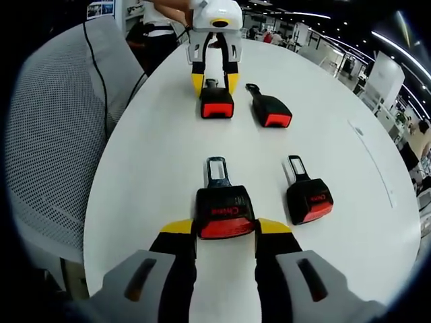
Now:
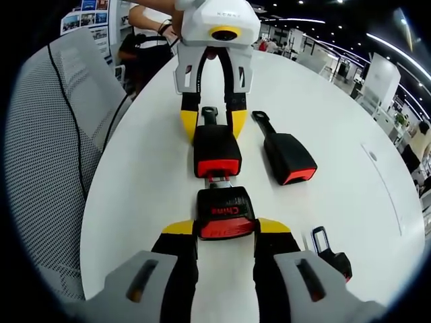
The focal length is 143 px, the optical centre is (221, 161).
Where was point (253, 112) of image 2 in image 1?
[247, 84]
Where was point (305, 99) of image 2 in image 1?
[297, 81]
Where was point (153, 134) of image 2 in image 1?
[168, 96]
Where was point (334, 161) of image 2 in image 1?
[316, 124]
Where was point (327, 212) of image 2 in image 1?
[306, 153]
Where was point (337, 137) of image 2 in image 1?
[323, 110]
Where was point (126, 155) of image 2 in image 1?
[146, 108]
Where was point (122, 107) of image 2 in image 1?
[140, 81]
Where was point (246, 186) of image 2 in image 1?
[237, 126]
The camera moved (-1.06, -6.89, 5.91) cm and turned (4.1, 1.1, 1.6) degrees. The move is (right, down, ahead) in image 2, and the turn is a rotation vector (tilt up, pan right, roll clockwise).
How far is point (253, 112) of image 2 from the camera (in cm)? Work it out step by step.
Match in image 1: (247, 84)
Lens distortion: too large to triangulate
Estimated depth ~ 25.9 cm
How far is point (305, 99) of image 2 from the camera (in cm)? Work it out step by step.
Match in image 1: (297, 81)
Lens distortion: too large to triangulate
Estimated depth ~ 37.7 cm
